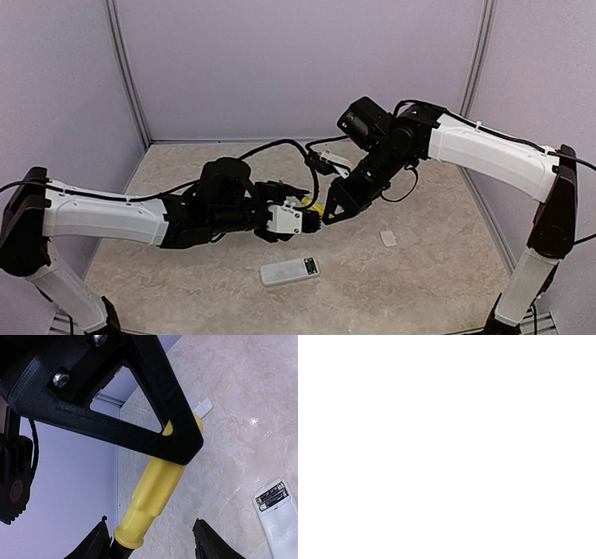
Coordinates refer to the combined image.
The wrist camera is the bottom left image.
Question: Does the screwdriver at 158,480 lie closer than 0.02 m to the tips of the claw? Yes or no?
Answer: No

